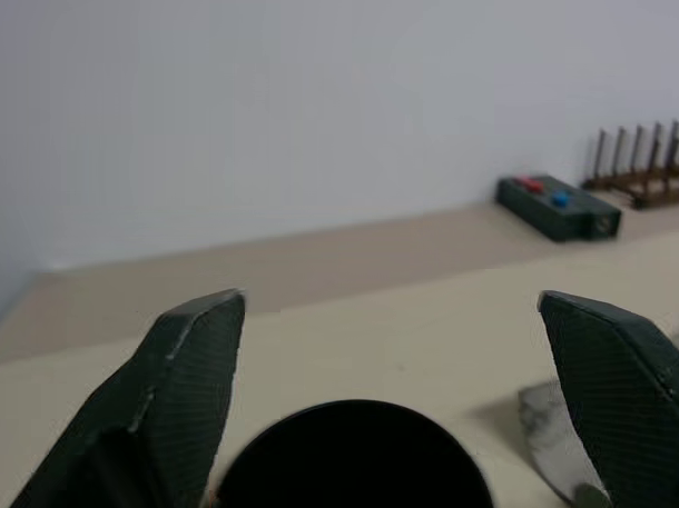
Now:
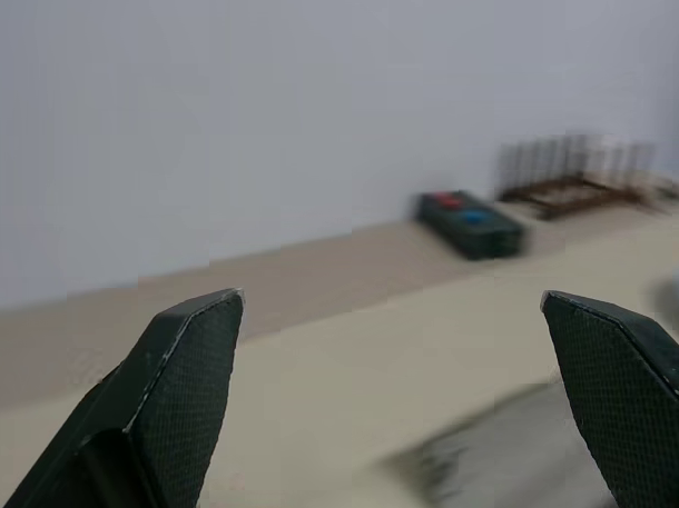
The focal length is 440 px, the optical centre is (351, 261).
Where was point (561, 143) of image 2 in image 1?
[652, 132]
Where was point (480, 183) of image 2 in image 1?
[566, 169]
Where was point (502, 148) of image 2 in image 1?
[591, 135]
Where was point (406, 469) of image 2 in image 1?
[501, 417]
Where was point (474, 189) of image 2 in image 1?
[560, 174]
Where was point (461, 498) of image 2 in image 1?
[558, 451]
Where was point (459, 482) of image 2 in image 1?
[555, 437]
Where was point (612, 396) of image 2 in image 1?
on the gripper
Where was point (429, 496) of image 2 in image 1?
[523, 445]
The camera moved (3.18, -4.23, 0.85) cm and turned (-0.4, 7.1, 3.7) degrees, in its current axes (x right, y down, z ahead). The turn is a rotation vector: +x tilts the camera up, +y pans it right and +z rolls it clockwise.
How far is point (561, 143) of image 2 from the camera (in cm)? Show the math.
In image 1: (652, 132)
Lens distortion: small
With the camera's turn undone = (652, 132) rotated by (0.4, -7.1, -3.7) degrees = (570, 122)
Parallax in y = 122 - 143 = -21 px
Pixels from centre = 122 - 261 = -139 px
Depth = (focal length · move down - pixels from centre · move ahead) / parallax = (440 · (-4.23) - (-139) · 0.85) / (-21) = (-1861.2 - (-118.15)) / (-21) = -1743.05 / (-21) = 83.0 cm
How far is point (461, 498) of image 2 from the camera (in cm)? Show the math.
In image 1: (558, 451)
Lens distortion: small
With the camera's turn undone = (558, 451) rotated by (0.4, -7.1, -3.7) degrees = (505, 427)
Parallax in y = 427 - 498 = -71 px
Pixels from centre = 427 - 261 = 166 px
Depth = (focal length · move down - pixels from centre · move ahead) / parallax = (440 · (-4.23) - 166 · 0.85) / (-71) = (-1861.2 - 141.1) / (-71) = -2002.3 / (-71) = 28.2 cm
